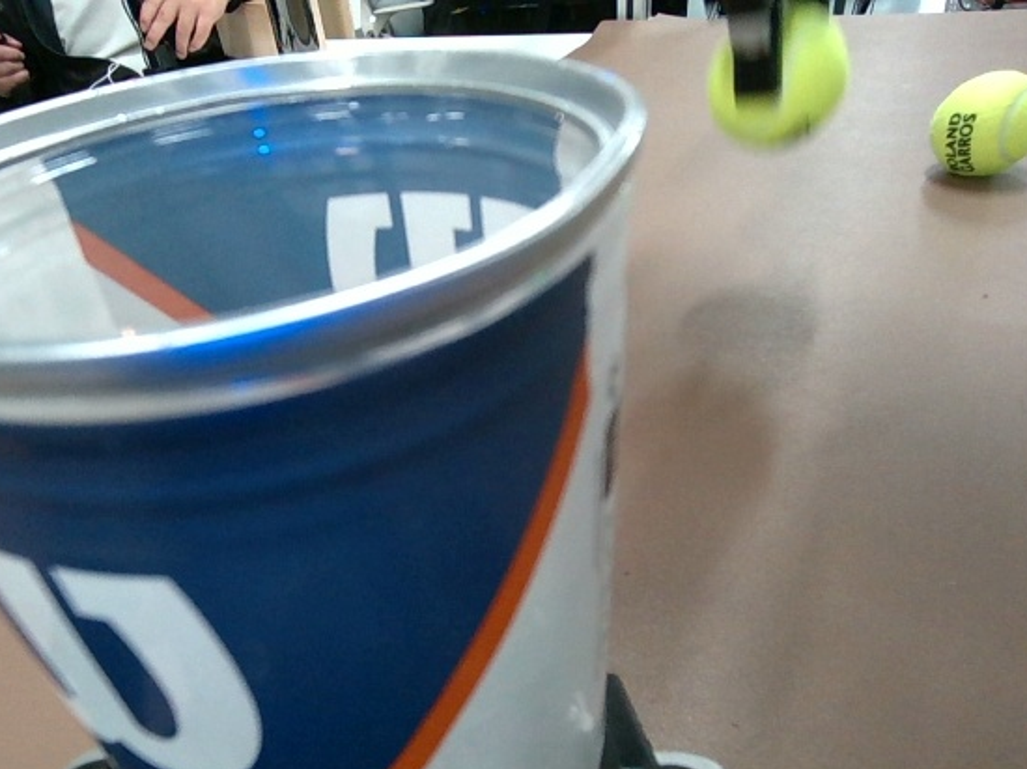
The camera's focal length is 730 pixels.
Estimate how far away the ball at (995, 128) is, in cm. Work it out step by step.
True span ≈ 6.5 cm
Edges: (956, 89), (1022, 155)
Apparent span = sqrt((1022 - 956)^2 + (155 - 89)^2) = 93 px
Depth = focal length * true span / apparent span = 730 * 6.5 / 93 = 51.0 cm
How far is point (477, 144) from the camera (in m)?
0.12
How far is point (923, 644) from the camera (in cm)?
24.8
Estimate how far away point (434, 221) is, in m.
0.13
